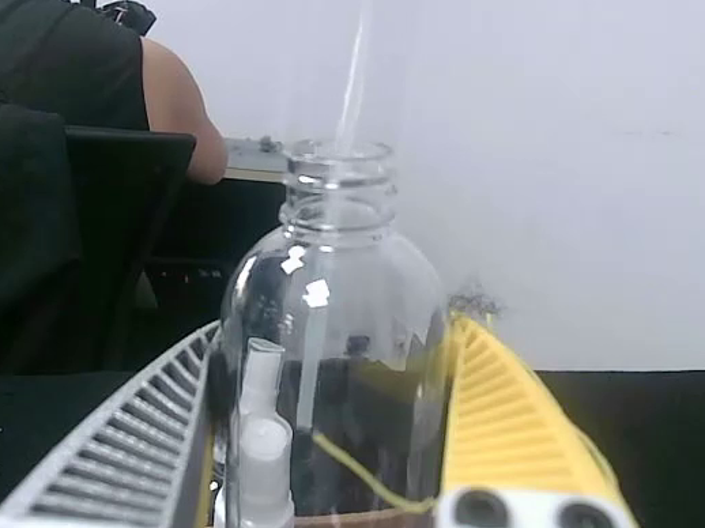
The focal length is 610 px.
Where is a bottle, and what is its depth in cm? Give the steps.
Position in the image: (335, 289)
Edge pixels: (219, 349), (444, 346)
Size in pixels = sqrt((444 - 219)**2 + (349 - 346)**2) = 225 px
True size ~ 4.1 cm
Depth = focal length * true size / size in pixels = 610 * 4.1 / 225 = 11.1 cm
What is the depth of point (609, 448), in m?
0.483
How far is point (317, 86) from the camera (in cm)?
193.0
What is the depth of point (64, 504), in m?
0.079
